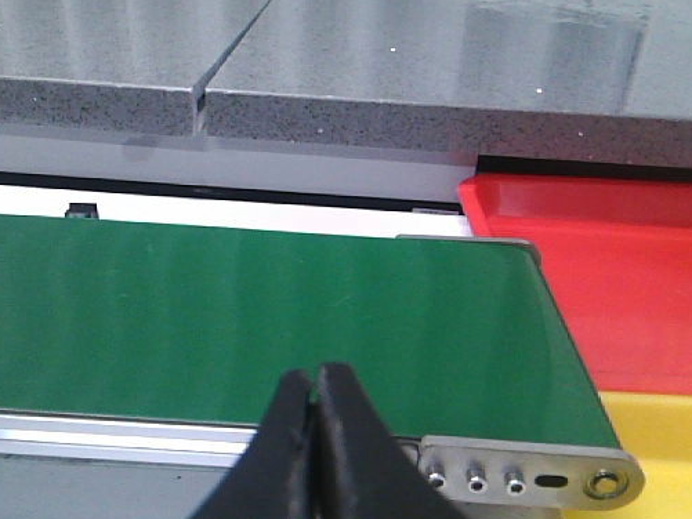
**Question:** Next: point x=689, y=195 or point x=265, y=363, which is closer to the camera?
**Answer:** point x=265, y=363

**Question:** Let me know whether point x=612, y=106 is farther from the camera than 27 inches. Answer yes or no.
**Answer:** no

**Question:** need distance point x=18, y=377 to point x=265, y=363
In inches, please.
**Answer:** 3.8 inches

